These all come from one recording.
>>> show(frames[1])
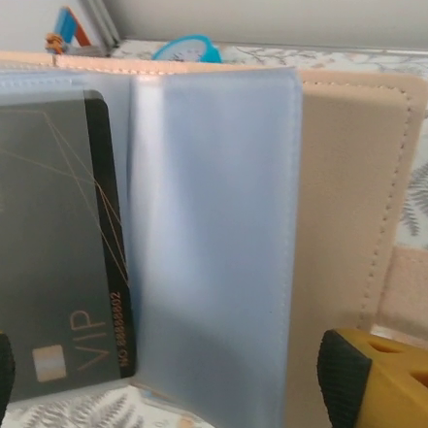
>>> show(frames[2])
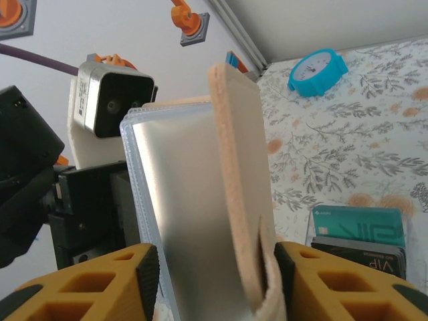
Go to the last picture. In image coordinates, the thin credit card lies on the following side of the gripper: right.
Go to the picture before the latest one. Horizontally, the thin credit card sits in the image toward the left.
